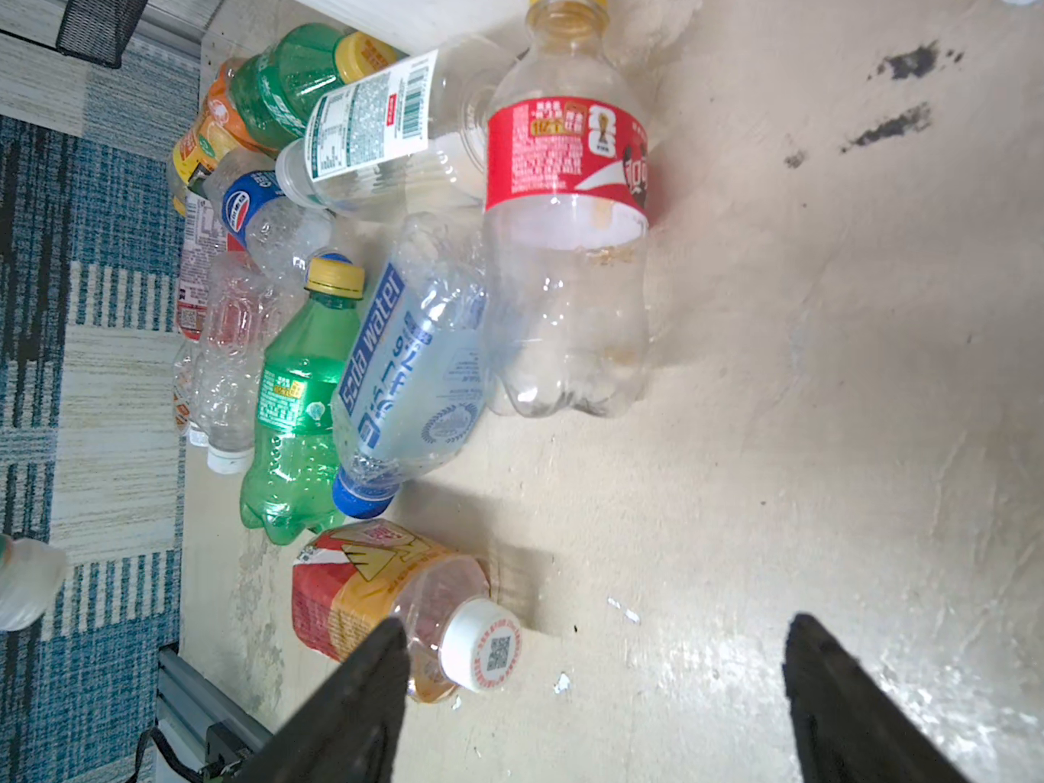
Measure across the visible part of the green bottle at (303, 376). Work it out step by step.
Actual size ≈ 15.8 cm
Edge pixels: (289, 543), (313, 259)
Size in the image = √((313 - 289)² + (543 - 259)²) = 285 px
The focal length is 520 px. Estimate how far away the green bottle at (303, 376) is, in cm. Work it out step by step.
Depth = focal length · actual size / size in the image = 520 · 15.8 / 285 = 28.8 cm
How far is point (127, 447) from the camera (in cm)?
61.8
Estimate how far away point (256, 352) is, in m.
0.374
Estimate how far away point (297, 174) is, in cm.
32.1
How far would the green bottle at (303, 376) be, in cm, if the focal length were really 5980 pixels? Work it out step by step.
Depth = focal length · actual size / size in the image = 5980 · 15.8 / 285 = 331.5 cm
